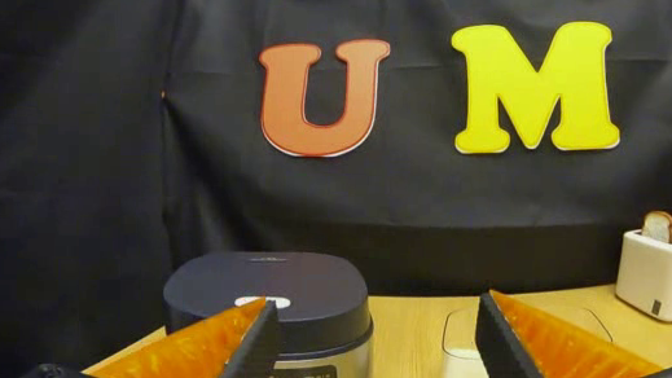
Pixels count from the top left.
Operator: Is the surface at (550, 267) set back farther from the camera than the surface at (150, 280)? True or false?
Robot: false
Operator: Estimate how far from the lens the surface at (471, 25) is. Report lengths in cm. Answer in a sentence.
Robot: I'd estimate 71.8 cm.
Operator: Check if the surface at (395, 298) is closer to camera than the surface at (493, 311). True or false?
Robot: false
